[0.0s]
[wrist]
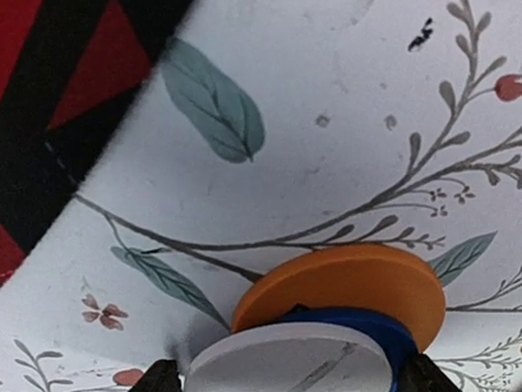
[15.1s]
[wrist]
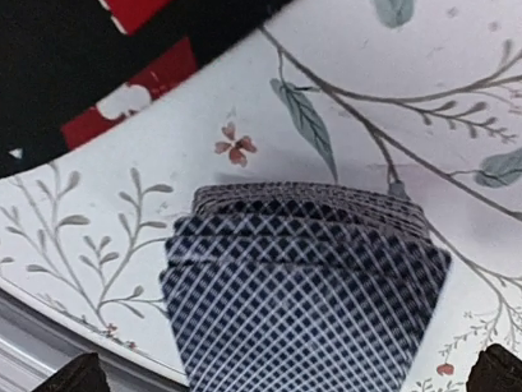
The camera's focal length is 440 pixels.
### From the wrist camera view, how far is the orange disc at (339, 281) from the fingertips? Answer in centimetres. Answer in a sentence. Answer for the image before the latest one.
The straight-line distance between the gripper tips and the orange disc at (339, 281) is 3.2 cm.

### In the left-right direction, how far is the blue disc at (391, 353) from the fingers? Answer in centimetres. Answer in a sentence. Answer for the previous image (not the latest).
The off-center distance of the blue disc at (391, 353) from the gripper centerline is 2.2 cm right.

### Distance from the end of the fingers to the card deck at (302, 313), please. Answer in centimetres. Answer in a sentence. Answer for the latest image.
The card deck at (302, 313) is located 1.6 cm from the end effector's fingertips.

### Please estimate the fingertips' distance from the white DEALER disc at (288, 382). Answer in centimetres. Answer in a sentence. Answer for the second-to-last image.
The separation between the fingertips and the white DEALER disc at (288, 382) measures 1.0 cm.

